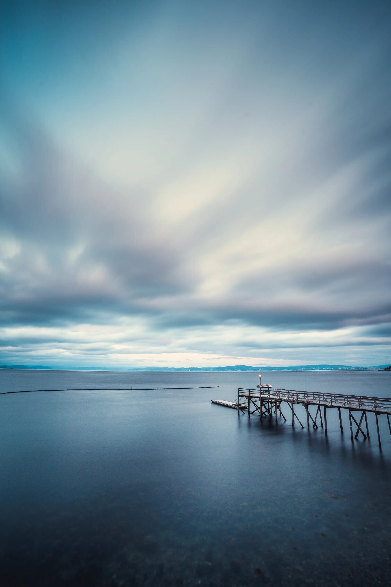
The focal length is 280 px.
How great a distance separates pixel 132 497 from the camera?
17344 millimetres

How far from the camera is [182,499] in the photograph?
1705cm

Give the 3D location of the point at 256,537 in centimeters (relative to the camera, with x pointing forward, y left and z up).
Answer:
(1306, -278, -1119)

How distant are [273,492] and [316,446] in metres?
12.6

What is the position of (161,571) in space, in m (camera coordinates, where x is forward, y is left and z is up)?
(11.00, 1.30, -10.74)

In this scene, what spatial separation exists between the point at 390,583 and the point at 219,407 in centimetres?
5143

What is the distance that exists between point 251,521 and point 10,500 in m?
14.3

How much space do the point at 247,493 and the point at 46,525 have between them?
37.5 feet

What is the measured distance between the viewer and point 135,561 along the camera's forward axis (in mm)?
11570

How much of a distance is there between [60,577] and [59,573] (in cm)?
23

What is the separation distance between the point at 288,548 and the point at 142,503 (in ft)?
27.6

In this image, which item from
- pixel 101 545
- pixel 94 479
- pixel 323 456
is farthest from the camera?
pixel 323 456

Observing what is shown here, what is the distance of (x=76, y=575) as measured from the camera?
1093 cm

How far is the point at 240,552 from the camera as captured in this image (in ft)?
39.5

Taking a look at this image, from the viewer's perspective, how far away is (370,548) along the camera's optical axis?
12.0 metres

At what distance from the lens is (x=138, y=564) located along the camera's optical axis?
1138 cm

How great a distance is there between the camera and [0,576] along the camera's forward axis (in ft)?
35.7

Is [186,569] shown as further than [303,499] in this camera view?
No

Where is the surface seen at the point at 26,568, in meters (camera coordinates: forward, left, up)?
(11.34, 6.74, -10.94)

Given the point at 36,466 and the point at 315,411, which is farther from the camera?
the point at 315,411

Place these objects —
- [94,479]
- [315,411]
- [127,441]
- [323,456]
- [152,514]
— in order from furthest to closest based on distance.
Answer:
1. [315,411]
2. [127,441]
3. [323,456]
4. [94,479]
5. [152,514]

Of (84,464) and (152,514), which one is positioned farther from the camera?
(84,464)

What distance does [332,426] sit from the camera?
38188mm
